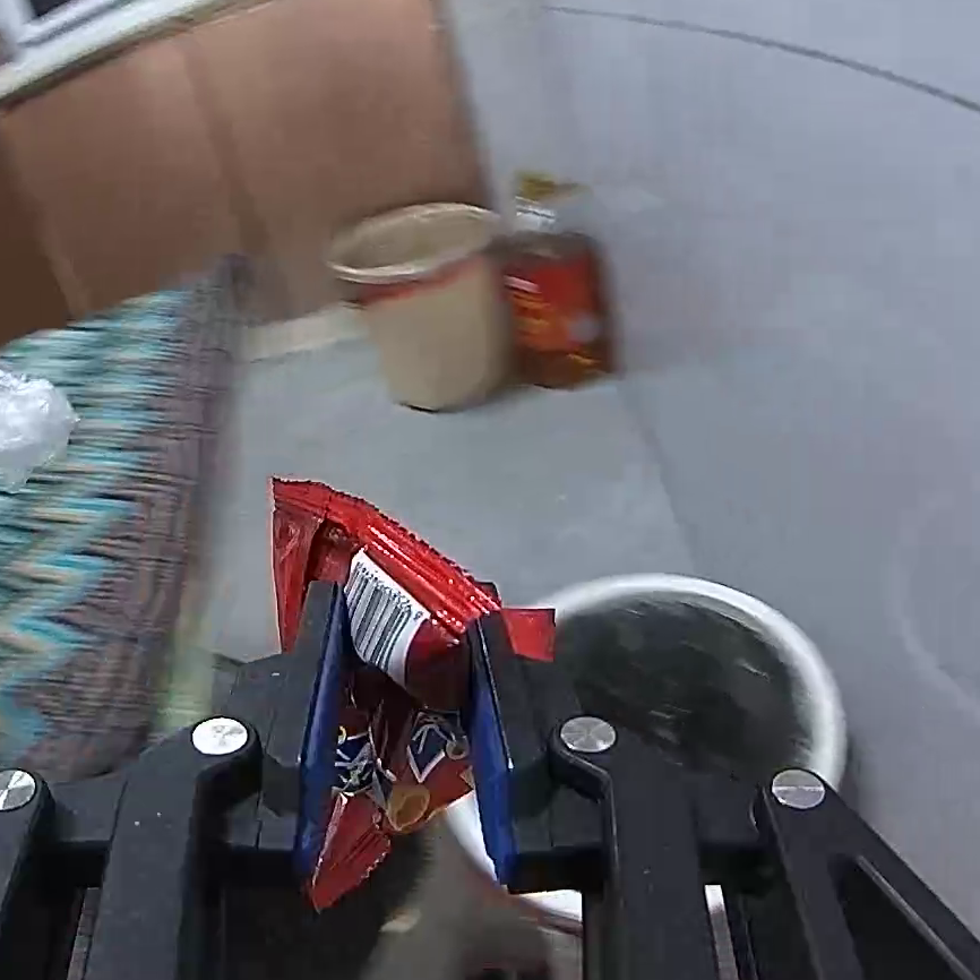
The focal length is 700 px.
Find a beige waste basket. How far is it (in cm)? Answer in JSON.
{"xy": [420, 271], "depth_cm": 101.0}
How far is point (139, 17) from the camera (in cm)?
106.8
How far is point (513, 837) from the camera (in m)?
0.068
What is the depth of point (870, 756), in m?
0.362
